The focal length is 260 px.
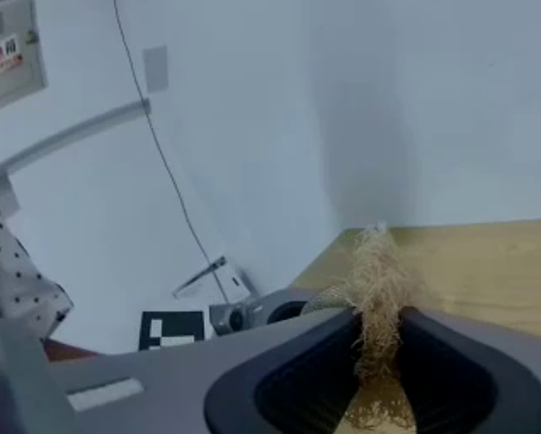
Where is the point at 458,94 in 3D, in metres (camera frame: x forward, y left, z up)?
(0.307, -0.289, 0.200)

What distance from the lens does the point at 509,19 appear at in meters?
0.18

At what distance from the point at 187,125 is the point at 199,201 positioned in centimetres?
35.4

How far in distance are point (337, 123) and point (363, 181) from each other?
148 millimetres

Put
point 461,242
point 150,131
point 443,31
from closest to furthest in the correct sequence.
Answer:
1. point 443,31
2. point 461,242
3. point 150,131

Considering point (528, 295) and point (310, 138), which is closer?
point (528, 295)

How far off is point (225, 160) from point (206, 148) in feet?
0.43

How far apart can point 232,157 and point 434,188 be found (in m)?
0.72

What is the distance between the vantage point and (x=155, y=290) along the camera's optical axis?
1.19 m

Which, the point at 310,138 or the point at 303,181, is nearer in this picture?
the point at 310,138

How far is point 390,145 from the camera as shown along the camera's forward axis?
46.4cm

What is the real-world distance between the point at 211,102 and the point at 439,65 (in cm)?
76.7

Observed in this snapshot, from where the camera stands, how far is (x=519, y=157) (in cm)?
27.4

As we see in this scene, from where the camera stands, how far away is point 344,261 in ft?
1.91

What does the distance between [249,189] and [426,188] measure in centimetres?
66.8

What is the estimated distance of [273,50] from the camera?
568mm

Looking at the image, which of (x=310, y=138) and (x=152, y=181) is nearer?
(x=310, y=138)

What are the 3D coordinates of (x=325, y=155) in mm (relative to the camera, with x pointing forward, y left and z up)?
(615, -129, 150)

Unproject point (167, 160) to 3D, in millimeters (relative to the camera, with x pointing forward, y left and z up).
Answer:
(1221, 476, 240)

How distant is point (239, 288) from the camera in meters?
1.30

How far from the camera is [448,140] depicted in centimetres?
36.3

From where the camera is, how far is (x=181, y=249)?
1.25 m

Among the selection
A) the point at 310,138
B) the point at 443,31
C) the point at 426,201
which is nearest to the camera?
the point at 443,31
